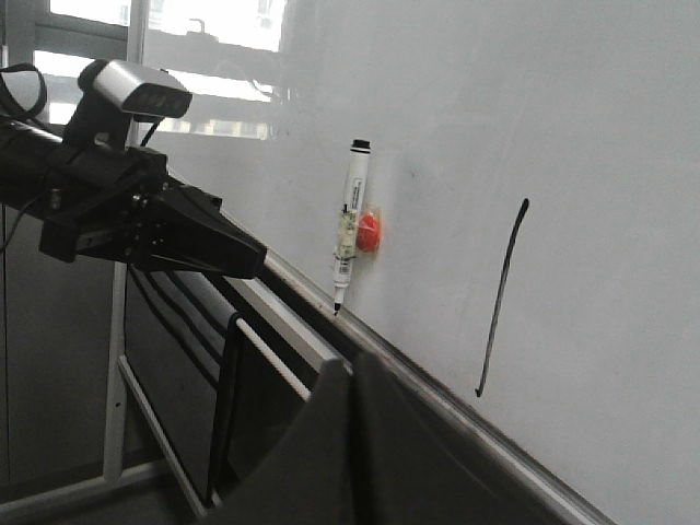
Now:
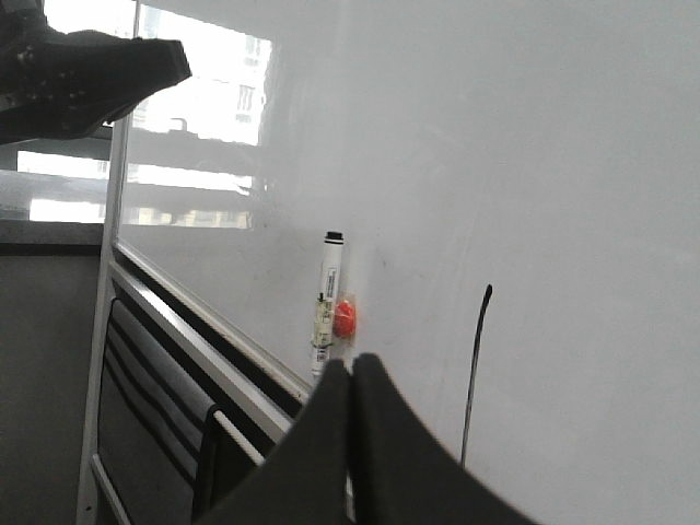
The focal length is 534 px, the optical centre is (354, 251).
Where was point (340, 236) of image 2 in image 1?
[367, 145]
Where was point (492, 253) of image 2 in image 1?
[531, 165]
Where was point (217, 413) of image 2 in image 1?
[238, 321]
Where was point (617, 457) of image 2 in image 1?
[646, 376]
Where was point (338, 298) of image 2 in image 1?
[363, 209]
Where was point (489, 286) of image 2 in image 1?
[525, 200]
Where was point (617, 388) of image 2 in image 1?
[654, 308]
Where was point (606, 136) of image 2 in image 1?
[673, 33]
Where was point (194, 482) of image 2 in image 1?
[217, 385]
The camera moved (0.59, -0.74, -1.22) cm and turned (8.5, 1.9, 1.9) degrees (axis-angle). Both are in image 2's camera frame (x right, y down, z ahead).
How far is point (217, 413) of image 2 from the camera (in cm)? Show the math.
In image 1: (238, 321)
Lens distortion: small
Corrected for the turn = (238, 321) rotated by (-8.5, -1.9, -1.9) degrees = (219, 409)
Shift in y = 409 − 413 = -4 px, too small to triangulate
Estimated depth ≈ 62.0 cm
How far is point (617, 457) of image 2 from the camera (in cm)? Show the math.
In image 1: (646, 376)
Lens distortion: small
Corrected for the turn = (646, 376) rotated by (-8.5, -1.9, -1.9) degrees = (641, 450)
Shift in x = 641 − 617 = 24 px
Pixels from centre = 641 − 354 = 287 px
Depth = (focal length × move right − pixels from centre × move ahead) / shift = (534 × 0.59 − 287 × (-1.22)) / 24 = (315.06 − (-350.14)) / 24 = 665.2 / 24 = 27.7 cm
